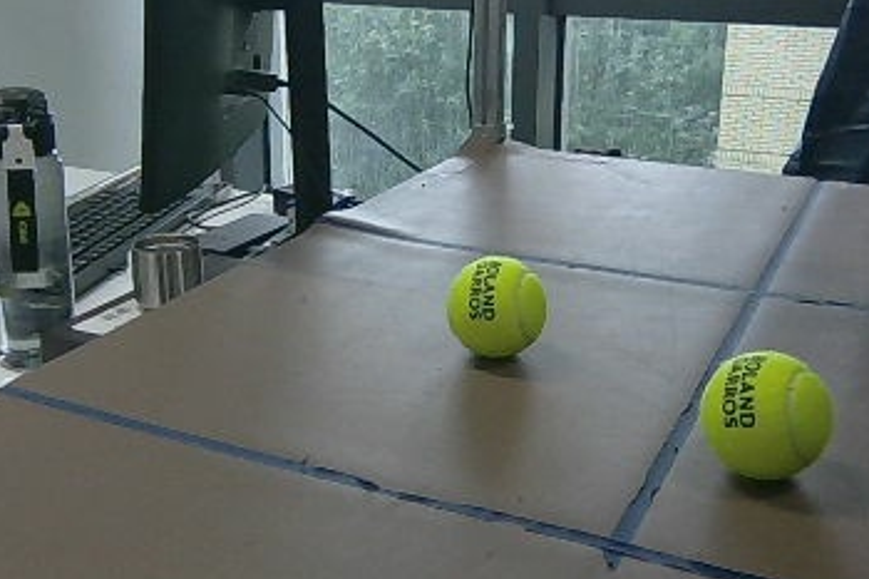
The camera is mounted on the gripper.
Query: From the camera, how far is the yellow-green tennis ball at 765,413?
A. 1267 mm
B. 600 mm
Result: B.
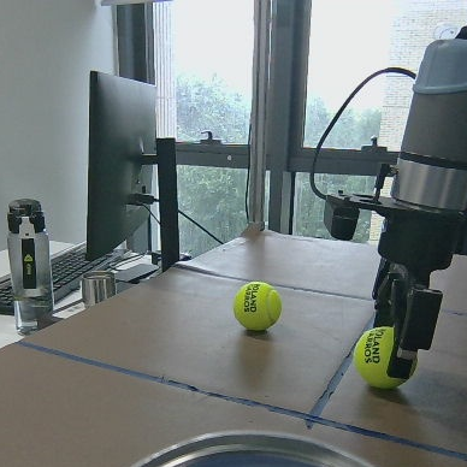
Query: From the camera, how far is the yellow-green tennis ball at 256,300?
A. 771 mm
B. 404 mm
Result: A.
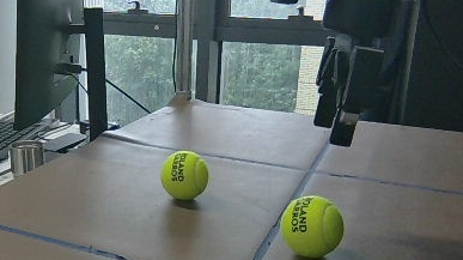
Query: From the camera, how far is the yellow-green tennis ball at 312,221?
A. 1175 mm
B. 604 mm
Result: B.
